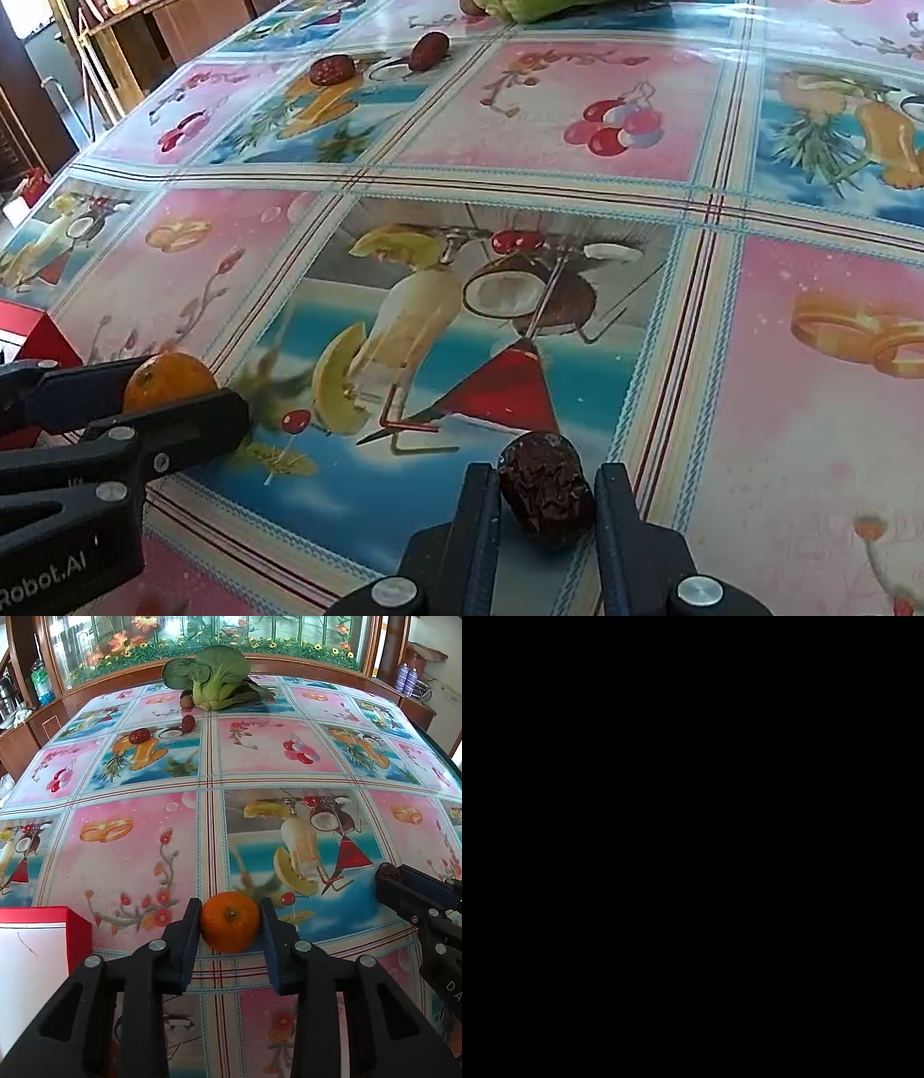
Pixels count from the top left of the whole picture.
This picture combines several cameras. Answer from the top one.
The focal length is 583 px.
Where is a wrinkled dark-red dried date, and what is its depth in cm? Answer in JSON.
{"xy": [546, 487], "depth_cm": 11.6}
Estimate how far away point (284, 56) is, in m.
0.364
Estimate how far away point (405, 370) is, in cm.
15.9
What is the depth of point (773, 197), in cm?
18.3
